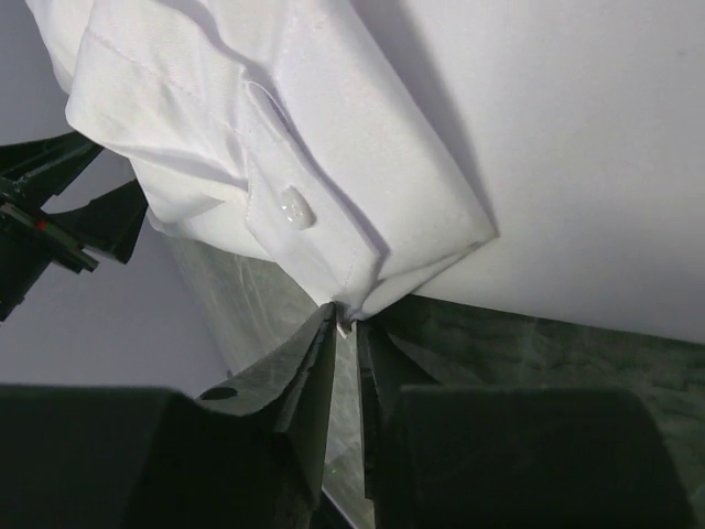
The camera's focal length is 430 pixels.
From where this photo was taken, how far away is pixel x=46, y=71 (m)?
0.511 m
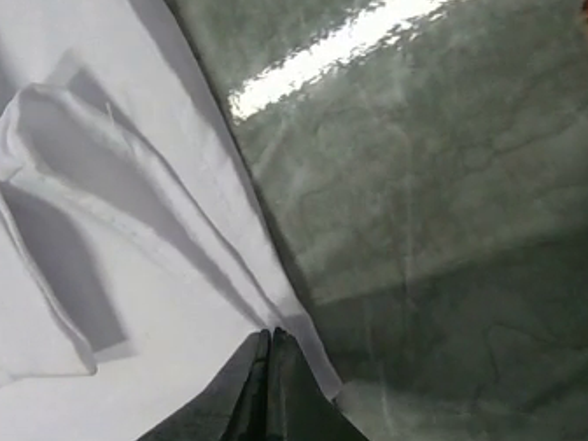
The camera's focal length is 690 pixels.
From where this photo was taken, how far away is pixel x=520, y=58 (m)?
0.105 m
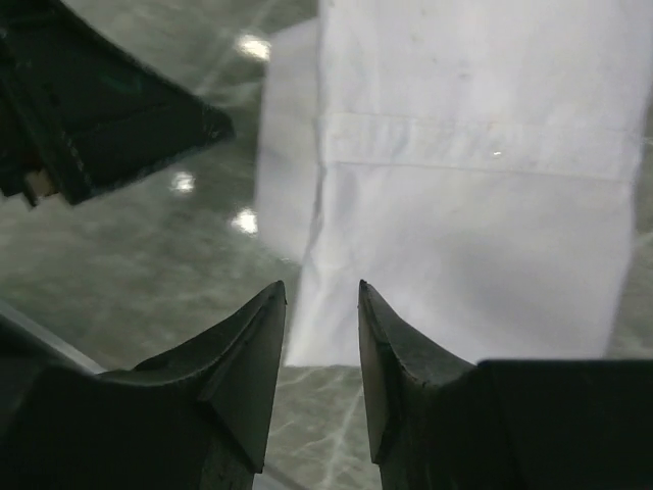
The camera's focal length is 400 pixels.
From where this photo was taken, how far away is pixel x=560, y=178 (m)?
0.255 m
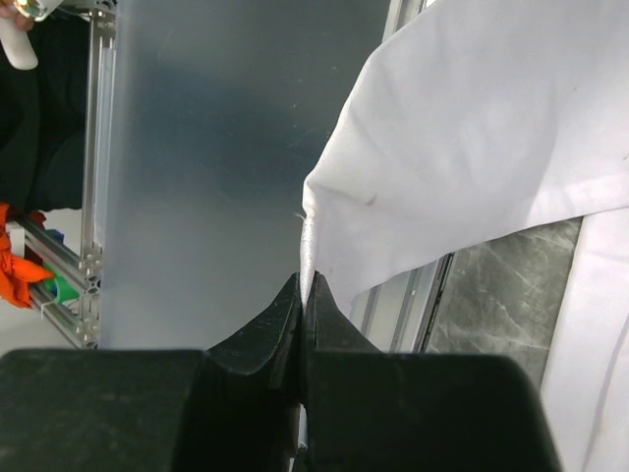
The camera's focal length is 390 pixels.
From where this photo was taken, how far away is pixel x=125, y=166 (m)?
0.535 m
